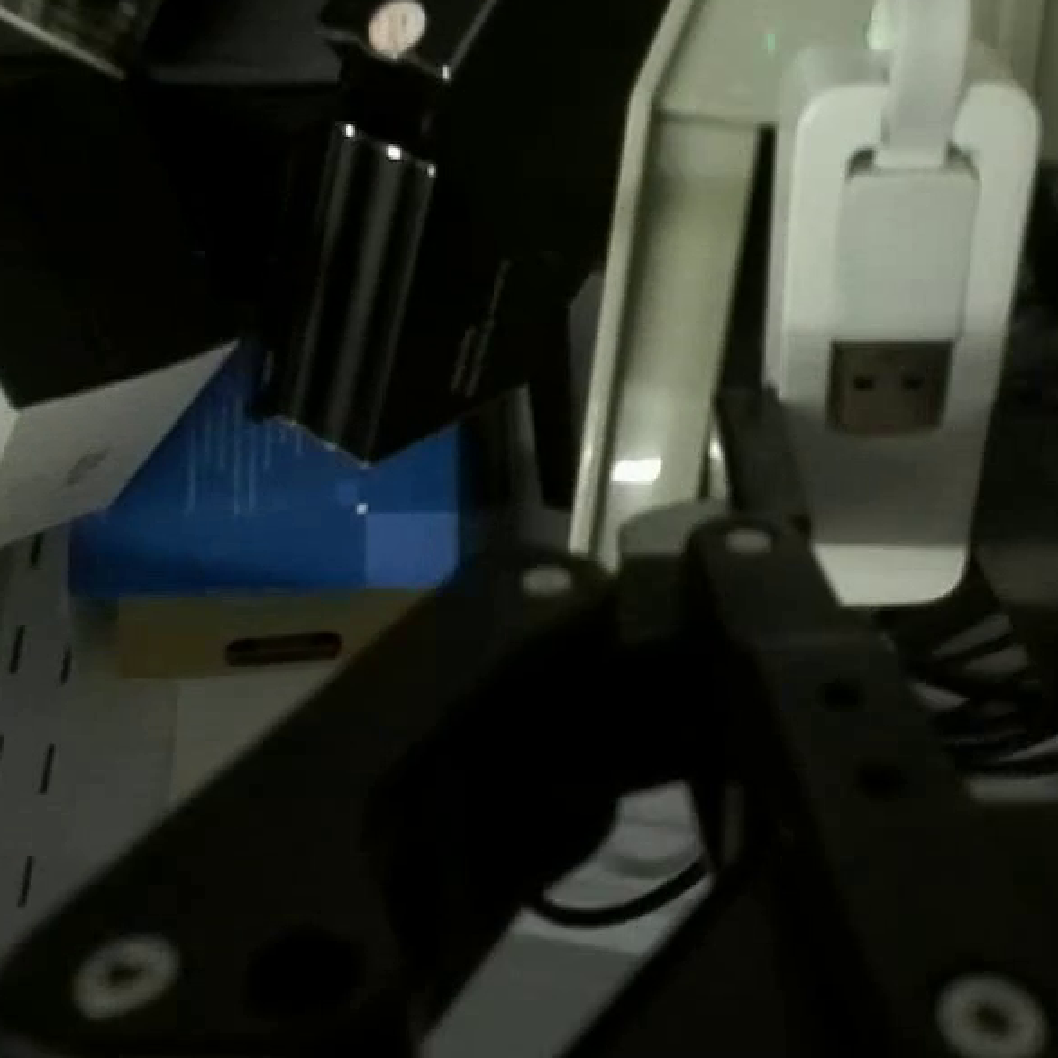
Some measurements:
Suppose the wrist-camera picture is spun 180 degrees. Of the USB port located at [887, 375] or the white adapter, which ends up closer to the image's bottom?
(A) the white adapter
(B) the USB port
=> A
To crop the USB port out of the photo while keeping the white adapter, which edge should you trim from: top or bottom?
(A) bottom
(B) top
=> A
